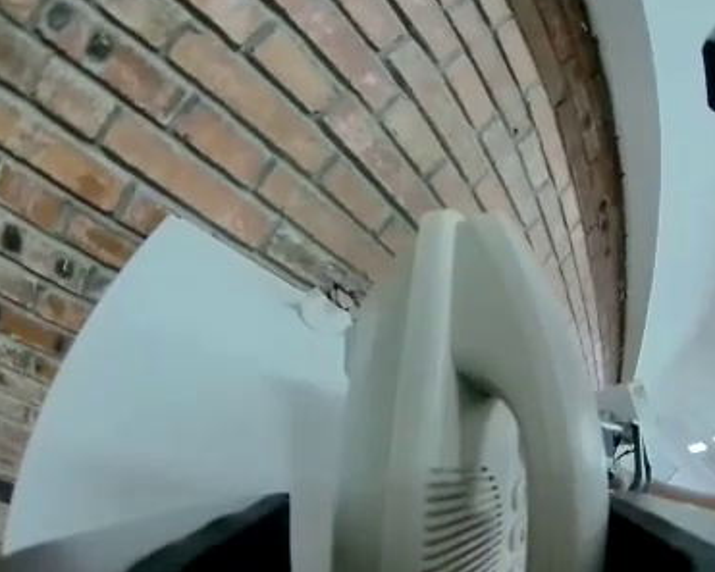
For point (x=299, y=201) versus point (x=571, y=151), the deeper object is point (x=571, y=151).
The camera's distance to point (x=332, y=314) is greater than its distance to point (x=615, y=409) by 0.192 metres.
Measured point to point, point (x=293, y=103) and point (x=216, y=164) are 0.111 metres apart.
